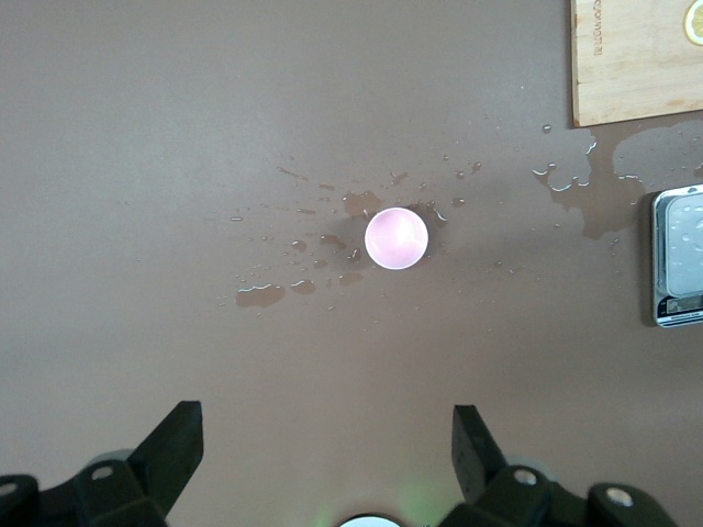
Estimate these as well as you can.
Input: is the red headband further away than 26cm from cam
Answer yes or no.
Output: no red headband in this image
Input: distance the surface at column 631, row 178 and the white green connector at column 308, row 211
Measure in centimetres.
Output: not in frame
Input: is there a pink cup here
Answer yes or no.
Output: yes
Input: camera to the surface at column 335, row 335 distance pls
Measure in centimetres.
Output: 64.1cm
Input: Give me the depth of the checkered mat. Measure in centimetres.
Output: not in frame
